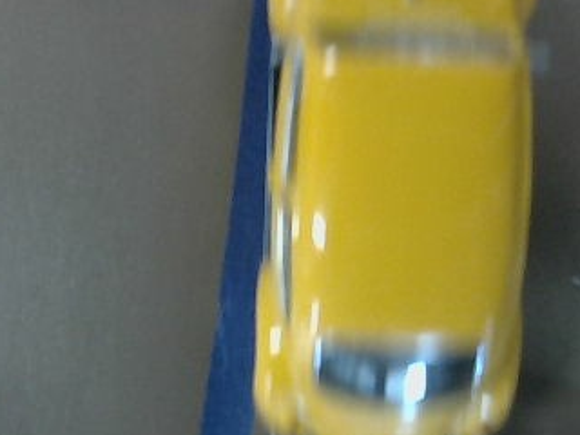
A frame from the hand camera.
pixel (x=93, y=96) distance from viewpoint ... 17.1 centimeters
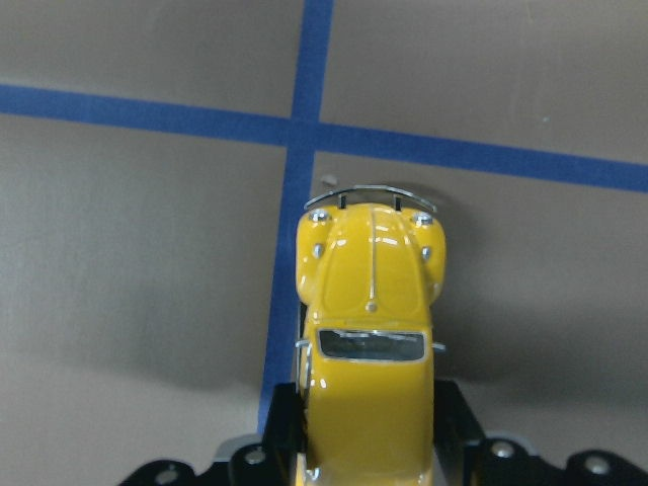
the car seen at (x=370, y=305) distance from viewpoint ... 13.3 centimeters
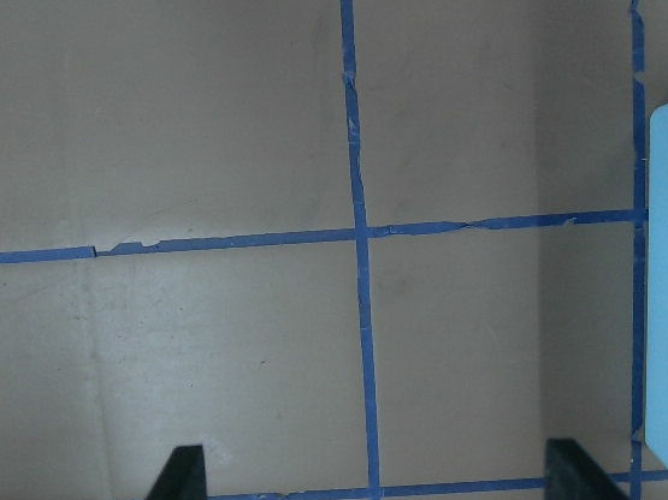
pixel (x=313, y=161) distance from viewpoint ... 47.5 centimeters
